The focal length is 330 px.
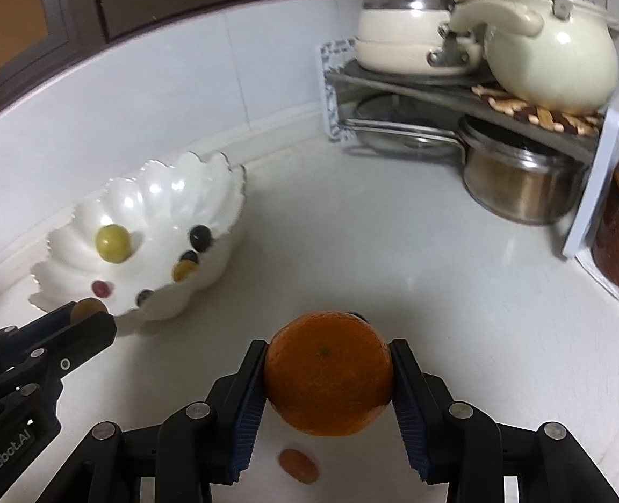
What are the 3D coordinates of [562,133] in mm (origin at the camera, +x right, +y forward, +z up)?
(226, 220, 109)

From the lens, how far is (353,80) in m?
0.392

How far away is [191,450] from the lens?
6.2cm

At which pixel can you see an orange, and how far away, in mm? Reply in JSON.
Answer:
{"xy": [329, 373], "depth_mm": 94}

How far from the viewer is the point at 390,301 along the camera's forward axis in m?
0.281

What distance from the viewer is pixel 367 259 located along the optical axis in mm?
323

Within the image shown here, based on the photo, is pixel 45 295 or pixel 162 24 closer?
pixel 45 295

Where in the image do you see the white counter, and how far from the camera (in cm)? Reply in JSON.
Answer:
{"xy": [485, 319], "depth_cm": 24.8}

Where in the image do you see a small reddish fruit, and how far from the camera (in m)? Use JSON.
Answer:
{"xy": [297, 464], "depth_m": 0.180}

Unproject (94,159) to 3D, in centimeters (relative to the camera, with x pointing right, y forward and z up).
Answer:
(-32.2, 40.5, 13.8)

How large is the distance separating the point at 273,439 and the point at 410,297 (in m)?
0.165

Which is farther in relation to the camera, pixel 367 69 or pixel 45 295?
pixel 367 69

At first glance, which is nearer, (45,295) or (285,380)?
(285,380)

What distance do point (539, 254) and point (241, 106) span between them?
45.9 centimetres

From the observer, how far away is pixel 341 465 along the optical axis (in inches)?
7.28

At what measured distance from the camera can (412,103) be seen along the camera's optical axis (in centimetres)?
52.8

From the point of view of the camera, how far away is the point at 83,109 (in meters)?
0.355

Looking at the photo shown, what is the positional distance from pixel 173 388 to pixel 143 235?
0.769 ft

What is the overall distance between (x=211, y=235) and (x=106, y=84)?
278 millimetres

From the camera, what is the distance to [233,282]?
325 millimetres
